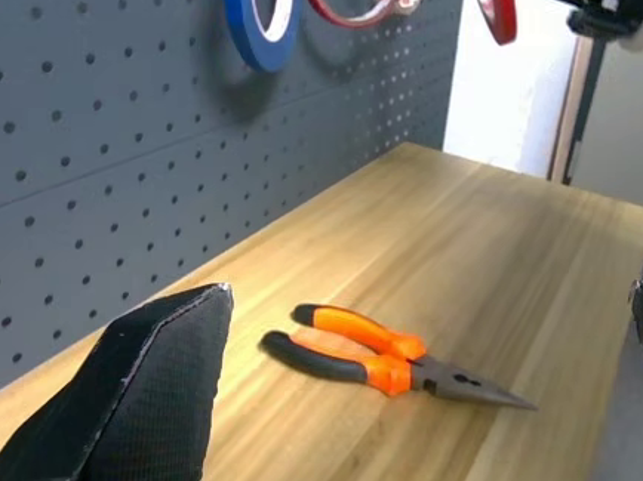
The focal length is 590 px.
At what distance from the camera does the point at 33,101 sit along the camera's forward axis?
0.946 feet

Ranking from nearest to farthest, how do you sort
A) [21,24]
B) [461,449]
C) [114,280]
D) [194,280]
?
[21,24] < [461,449] < [114,280] < [194,280]

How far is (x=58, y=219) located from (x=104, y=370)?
0.901ft

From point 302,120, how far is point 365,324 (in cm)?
20.0

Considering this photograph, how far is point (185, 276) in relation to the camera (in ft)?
1.39

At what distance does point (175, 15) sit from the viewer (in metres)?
0.34

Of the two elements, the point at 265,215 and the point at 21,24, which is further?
the point at 265,215

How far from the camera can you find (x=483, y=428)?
33.0cm

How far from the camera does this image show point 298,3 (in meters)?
0.40

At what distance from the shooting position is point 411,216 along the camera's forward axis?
547mm

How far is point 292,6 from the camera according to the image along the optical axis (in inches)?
15.55

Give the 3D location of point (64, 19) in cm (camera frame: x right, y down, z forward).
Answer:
(-12.1, -10.5, 28.8)

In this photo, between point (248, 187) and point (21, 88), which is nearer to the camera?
point (21, 88)

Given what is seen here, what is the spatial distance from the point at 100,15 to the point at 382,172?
378 millimetres

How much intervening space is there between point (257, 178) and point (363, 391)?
0.20 m

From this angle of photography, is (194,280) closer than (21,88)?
No

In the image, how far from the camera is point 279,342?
0.35 m

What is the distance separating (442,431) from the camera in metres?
0.33

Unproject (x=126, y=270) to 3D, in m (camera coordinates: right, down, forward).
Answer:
(-0.121, 0.019, 0.375)

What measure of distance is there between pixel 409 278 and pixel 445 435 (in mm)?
157

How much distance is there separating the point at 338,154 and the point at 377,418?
0.975ft

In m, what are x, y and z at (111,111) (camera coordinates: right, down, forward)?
(-0.113, -0.070, 0.328)

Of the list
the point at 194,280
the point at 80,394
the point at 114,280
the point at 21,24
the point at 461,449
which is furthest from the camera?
the point at 194,280
